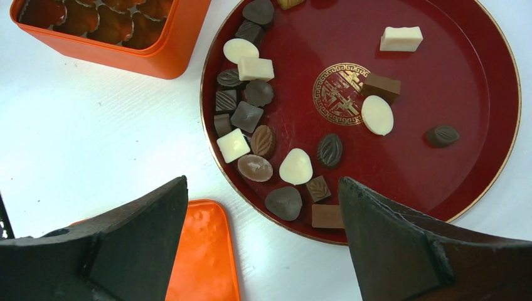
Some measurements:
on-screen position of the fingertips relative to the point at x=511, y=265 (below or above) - Above
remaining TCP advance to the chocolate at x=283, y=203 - 4.1 cm
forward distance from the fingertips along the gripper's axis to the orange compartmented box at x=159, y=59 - 16.5 cm
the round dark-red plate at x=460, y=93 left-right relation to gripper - Right
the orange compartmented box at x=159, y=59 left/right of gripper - Left
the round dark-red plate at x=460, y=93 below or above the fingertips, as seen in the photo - Above
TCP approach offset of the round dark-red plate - 13.6 cm
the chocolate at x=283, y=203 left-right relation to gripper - Right
